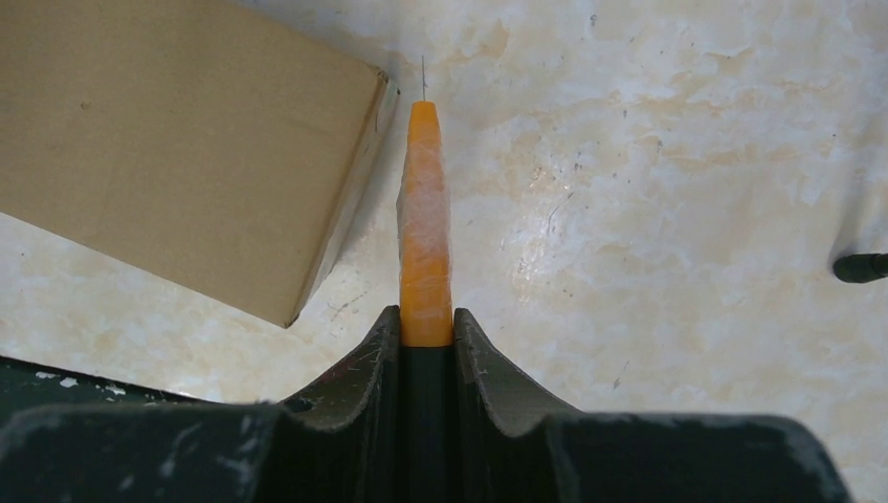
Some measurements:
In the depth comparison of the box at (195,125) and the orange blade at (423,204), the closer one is the orange blade.
